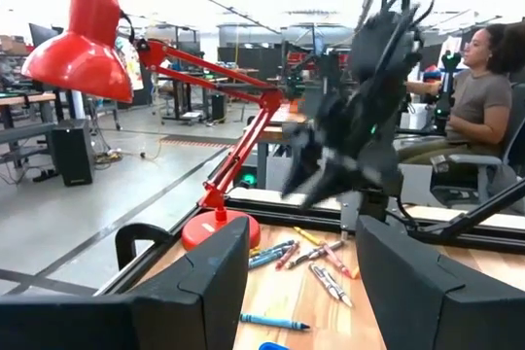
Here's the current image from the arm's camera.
[request] How far ahead of the fingertips, along the approach axis, is the blue crayon located at <284, 324>? Measure in centimeters. Just the number.
[reply] 22.0
[request] Gripper-to-blue crayon located at <284, 324> alignment offset, please. Measure in centimeters.
[reply] left by 0.0, down by 26.1
